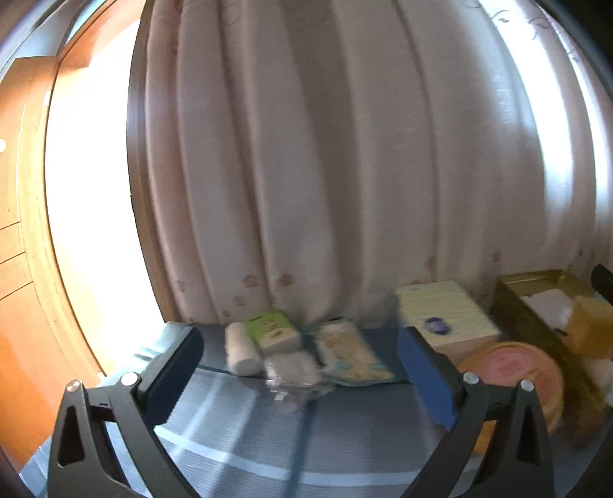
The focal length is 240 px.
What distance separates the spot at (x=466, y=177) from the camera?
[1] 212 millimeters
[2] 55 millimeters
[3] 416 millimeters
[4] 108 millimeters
[1] 212 millimeters
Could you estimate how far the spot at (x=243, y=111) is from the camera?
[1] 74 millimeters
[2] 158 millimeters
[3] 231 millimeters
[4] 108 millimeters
[3] 231 millimeters
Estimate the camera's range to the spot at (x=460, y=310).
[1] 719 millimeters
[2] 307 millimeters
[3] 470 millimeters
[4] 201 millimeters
[4] 201 millimeters
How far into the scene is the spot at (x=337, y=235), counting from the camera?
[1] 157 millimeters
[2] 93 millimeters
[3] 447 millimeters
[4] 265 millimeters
[4] 265 millimeters
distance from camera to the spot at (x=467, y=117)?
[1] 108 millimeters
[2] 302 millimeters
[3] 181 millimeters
[3] 181 millimeters
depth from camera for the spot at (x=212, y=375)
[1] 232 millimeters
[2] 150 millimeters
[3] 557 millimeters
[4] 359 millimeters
[1] 232 millimeters
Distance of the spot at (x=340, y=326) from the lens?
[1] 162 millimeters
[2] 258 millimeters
[2] 258 millimeters
